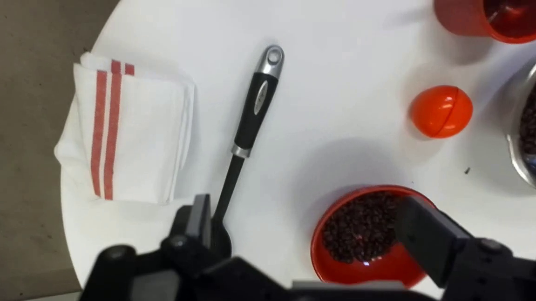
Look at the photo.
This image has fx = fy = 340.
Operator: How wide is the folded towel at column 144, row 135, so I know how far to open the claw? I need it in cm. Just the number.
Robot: 15
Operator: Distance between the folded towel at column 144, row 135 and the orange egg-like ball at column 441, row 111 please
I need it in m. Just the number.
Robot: 0.32
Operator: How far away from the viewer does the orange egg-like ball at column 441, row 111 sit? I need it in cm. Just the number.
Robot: 36
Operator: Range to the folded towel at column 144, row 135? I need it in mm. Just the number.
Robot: 366
